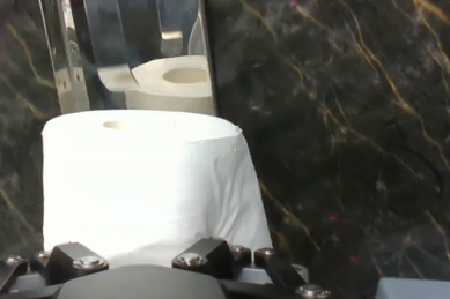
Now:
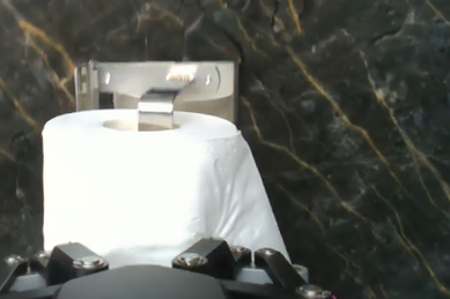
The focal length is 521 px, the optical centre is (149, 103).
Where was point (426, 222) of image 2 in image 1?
[388, 29]
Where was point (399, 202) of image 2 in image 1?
[359, 7]
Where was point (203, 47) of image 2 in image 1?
out of view
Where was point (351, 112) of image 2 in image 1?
out of view
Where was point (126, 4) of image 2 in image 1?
out of view
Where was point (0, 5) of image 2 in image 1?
out of view
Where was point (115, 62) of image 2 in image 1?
out of view
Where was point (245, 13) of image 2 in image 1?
out of view
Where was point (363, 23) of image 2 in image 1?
out of view
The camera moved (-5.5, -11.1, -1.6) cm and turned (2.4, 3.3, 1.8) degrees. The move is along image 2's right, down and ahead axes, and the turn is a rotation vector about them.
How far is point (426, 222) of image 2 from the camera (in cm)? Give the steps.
Same point in image 1: (388, 29)
Lens distortion: small
Without the rotation = (388, 29) rotated by (-2.4, -3.3, -1.8) degrees = (349, 46)
Shift in y = 46 - 222 = -176 px
Pixels from centre = 46 - 103 = -57 px
Depth = (focal length * move down - pixels from centre * move ahead) / shift = (521 * (-11.1) - (-57) * (-1.6)) / (-176) = (-5783.1 - 91.2) / (-176) = -5874.3 / (-176) = 33.4 cm
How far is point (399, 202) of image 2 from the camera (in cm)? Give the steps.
Same point in image 1: (359, 7)
Lens distortion: small
Without the rotation = (359, 7) rotated by (-2.4, -3.3, -1.8) degrees = (321, 25)
Shift in y = 25 - 202 = -177 px
Pixels from centre = 25 - 103 = -78 px
Depth = (focal length * move down - pixels from centre * move ahead) / shift = (521 * (-11.1) - (-78) * (-1.6)) / (-177) = (-5783.1 - 124.8) / (-177) = -5907.9 / (-177) = 33.4 cm
